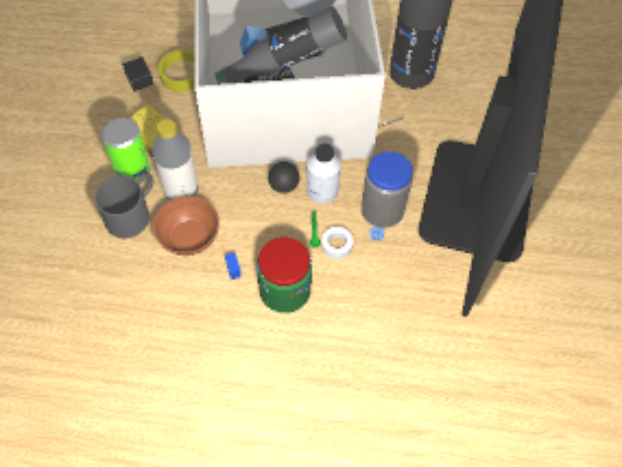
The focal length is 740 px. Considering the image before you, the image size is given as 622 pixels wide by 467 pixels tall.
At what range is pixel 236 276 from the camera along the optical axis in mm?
1232

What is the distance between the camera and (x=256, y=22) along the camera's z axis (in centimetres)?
153.1

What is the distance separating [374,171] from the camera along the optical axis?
1.197 m

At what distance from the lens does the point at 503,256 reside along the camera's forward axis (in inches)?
49.70

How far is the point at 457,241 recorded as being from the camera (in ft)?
4.181

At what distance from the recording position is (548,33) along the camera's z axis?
882mm

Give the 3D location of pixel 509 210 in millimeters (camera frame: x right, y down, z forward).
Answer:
(214, -26, 846)

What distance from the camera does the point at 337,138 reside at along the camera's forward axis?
1.309 metres

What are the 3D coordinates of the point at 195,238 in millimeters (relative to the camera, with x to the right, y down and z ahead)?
(-202, 9, 1270)

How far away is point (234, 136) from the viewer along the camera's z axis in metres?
1.276

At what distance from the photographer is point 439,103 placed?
1433mm

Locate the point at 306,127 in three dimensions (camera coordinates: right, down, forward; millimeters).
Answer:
(-10, -183, 1274)
